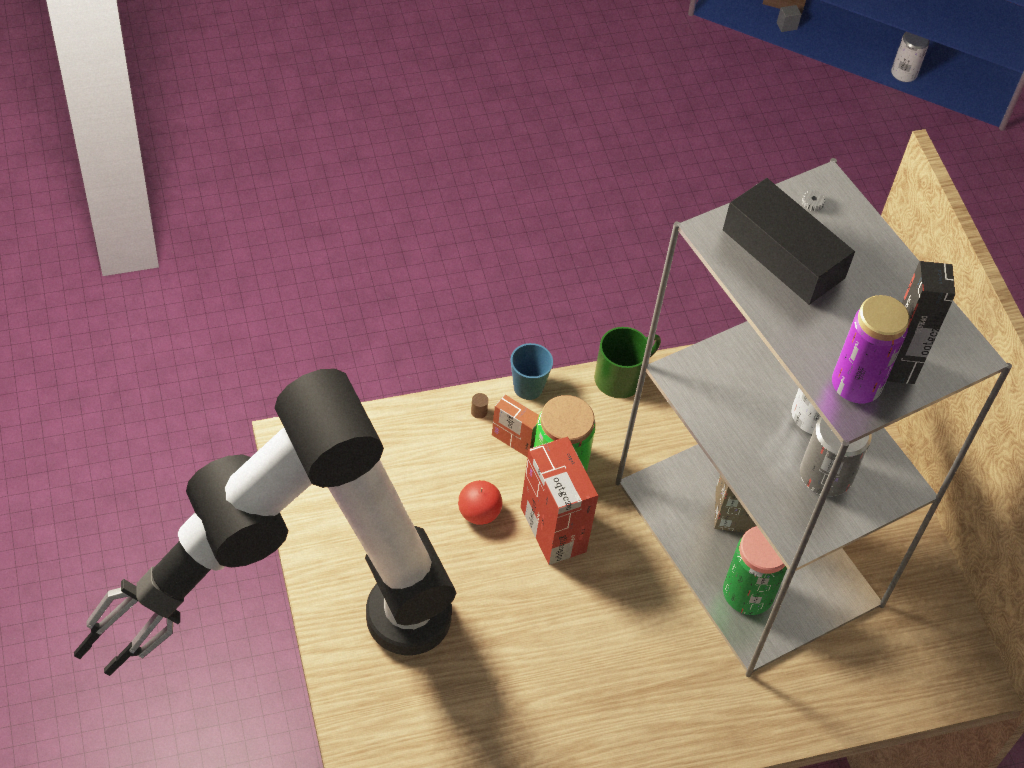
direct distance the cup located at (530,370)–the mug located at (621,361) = 0.16 m
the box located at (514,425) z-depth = 2.68 m
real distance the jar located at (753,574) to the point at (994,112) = 2.20 m
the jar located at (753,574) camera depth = 2.49 m
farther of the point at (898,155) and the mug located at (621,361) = the point at (898,155)
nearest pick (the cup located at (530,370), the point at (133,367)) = the cup located at (530,370)
